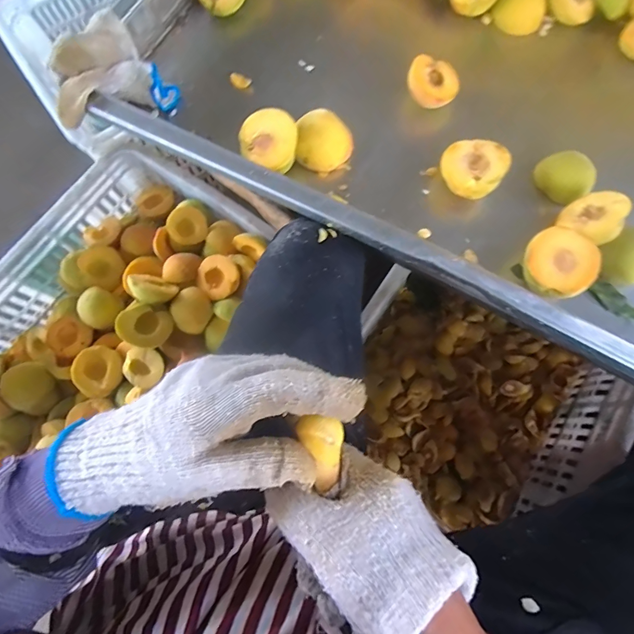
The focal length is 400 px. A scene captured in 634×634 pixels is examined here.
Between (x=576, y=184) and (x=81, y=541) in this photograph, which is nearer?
(x=81, y=541)

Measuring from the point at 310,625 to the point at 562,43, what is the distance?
2.086 ft

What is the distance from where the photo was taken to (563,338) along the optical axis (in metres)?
0.331

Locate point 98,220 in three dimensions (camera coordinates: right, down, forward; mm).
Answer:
(-346, -154, 644)

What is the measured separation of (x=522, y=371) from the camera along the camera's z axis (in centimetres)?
64.5

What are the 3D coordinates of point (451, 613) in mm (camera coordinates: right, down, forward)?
(65, 142, 193)

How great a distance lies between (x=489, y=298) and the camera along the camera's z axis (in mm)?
343

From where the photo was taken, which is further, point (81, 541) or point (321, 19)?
point (321, 19)

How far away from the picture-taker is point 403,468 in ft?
1.958

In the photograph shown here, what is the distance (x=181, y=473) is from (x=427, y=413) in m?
0.476

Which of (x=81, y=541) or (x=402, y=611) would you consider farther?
(x=81, y=541)

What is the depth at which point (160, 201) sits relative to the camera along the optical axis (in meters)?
0.637

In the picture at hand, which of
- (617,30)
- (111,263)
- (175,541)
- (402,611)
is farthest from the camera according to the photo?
(111,263)

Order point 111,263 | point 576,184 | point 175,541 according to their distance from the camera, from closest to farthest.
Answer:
point 175,541 < point 576,184 < point 111,263

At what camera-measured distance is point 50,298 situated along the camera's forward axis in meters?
0.658

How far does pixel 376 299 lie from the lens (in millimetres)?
523

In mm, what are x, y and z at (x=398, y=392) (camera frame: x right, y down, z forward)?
(127, 116, 616)

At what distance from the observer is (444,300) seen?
24.41 inches

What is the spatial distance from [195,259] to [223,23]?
1.008 ft

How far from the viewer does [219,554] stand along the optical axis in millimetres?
295

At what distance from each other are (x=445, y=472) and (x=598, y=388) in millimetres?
250

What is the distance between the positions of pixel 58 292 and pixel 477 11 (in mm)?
720

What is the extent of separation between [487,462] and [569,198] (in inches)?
16.60
